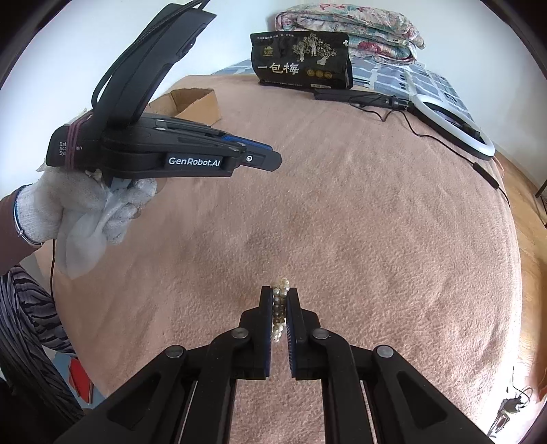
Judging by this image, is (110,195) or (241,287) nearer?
(110,195)

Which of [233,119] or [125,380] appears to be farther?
[233,119]

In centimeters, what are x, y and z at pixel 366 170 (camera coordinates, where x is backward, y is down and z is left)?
(-24.3, -8.6, -11.8)

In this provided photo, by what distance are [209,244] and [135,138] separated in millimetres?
144

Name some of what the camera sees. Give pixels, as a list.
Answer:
- cream pearl strand (278,307)

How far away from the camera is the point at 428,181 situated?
230 millimetres

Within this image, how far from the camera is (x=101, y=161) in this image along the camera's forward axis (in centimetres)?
7.3

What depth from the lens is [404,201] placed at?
0.702 feet

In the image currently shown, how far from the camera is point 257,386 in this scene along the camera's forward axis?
0.140 meters

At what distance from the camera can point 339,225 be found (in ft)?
0.675

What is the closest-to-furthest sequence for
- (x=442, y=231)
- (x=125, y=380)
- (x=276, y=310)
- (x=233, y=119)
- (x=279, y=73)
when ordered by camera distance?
(x=276, y=310) < (x=125, y=380) < (x=442, y=231) < (x=233, y=119) < (x=279, y=73)

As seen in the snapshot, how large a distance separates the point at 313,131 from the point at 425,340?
1.033 ft

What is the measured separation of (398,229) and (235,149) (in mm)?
180

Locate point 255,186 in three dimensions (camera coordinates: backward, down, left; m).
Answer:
(-0.243, -0.060, 0.023)

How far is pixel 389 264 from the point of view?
18.1 cm

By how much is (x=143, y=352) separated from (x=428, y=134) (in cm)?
55.2

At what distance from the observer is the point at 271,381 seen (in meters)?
0.141

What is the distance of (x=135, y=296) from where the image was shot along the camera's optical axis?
0.187 metres
